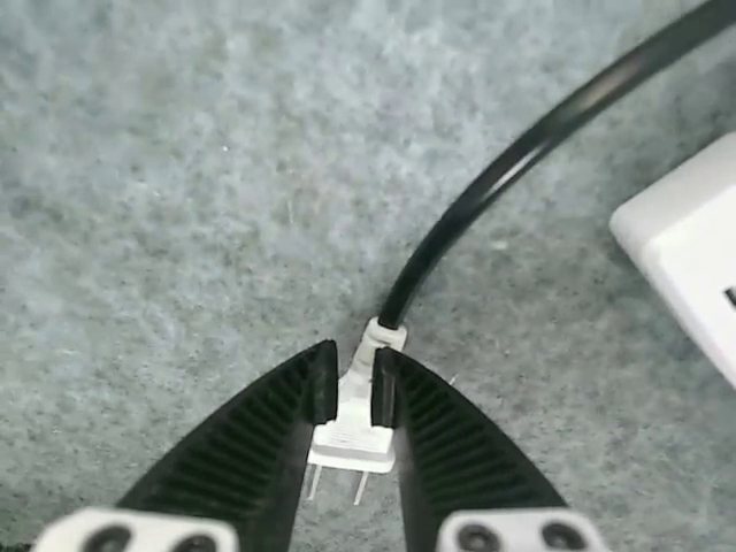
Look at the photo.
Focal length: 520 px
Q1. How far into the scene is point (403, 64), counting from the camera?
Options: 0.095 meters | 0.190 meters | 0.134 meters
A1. 0.095 meters

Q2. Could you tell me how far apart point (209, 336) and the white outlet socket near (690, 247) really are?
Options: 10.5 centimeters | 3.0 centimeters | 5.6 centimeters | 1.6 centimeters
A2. 10.5 centimeters

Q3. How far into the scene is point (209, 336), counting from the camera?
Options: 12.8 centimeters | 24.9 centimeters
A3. 12.8 centimeters

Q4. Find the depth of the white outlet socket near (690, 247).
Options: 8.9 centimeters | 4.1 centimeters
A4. 8.9 centimeters

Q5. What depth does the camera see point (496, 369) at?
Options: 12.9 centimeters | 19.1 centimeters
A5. 12.9 centimeters

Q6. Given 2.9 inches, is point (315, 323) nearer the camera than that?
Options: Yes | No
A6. No

